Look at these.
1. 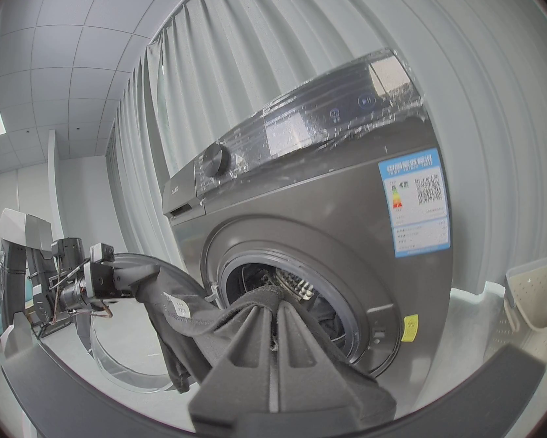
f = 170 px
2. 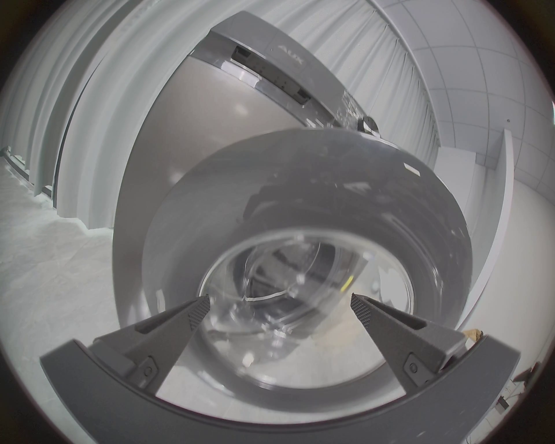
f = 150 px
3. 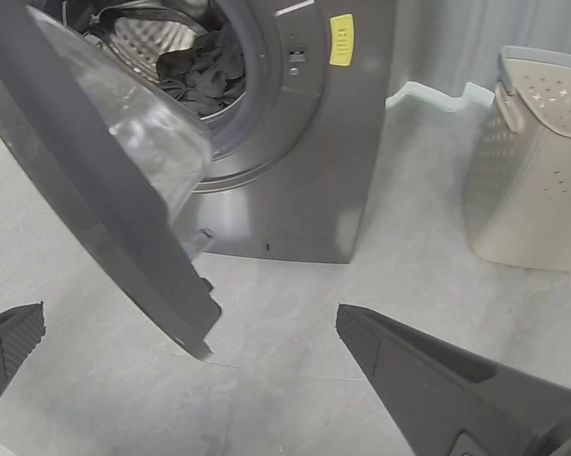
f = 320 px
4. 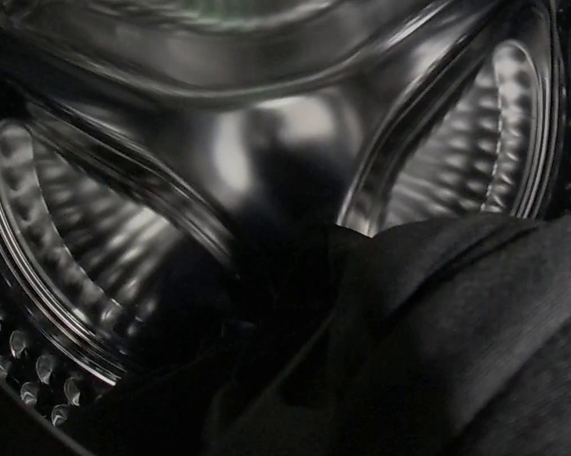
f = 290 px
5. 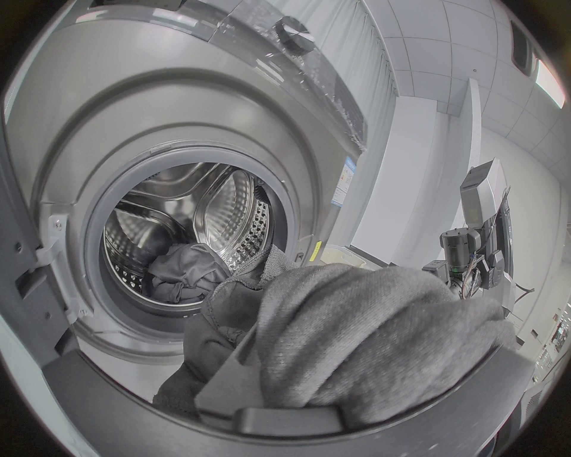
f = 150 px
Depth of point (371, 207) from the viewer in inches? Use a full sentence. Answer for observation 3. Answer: From where the picture was taken, point (371, 207) is about 30.1 in away.
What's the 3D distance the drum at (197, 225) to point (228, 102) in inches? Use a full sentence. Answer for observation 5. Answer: A straight line from the drum at (197, 225) to point (228, 102) would be 14.5 in long.
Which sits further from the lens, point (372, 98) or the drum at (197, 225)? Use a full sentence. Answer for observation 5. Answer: Comparing the drum at (197, 225) with point (372, 98), the object at greater depth is point (372, 98).
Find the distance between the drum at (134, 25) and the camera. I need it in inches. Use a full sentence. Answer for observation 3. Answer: The distance between the lens and the drum at (134, 25) is 20.6 in.
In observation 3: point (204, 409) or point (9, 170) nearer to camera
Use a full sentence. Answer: Depth-wise, of point (204, 409) and point (9, 170), the nearer is point (204, 409).
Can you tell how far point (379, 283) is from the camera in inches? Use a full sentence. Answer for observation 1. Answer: The distance between the camera and point (379, 283) comes out to 7.7 in.
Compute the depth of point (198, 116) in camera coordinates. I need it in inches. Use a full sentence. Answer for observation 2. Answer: The distance between the lens and point (198, 116) is 5.6 in.
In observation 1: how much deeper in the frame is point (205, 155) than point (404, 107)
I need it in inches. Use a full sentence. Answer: Relative to point (404, 107), point (205, 155) is further back by 6.4 in.
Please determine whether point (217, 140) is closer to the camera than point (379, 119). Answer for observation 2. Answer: Yep.
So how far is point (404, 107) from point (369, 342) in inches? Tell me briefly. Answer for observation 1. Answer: Straight-line distance, point (404, 107) to point (369, 342): 12.9 in.
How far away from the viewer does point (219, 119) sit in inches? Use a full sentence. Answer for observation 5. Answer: From the lens, point (219, 119) is about 5.1 in away.
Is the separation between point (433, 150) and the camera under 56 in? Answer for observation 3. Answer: Yep.
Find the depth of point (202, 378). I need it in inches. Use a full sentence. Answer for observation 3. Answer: The depth of point (202, 378) is 22.2 in.
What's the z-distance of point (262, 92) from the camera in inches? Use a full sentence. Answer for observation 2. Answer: Point (262, 92) sits 6.1 in from the camera.
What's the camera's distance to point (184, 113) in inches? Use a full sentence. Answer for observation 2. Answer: Point (184, 113) sits 5.3 in from the camera.
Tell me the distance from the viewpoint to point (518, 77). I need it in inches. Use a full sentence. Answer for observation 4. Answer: The range from the camera to point (518, 77) is 6.6 in.
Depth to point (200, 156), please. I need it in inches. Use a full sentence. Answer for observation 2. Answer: The camera depth at point (200, 156) is 6.4 in.
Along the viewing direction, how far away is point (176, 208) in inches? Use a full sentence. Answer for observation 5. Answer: The depth of point (176, 208) is 14.3 in.
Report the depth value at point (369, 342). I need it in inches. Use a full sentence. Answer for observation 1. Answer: The camera sees point (369, 342) at a depth of 8.7 in.
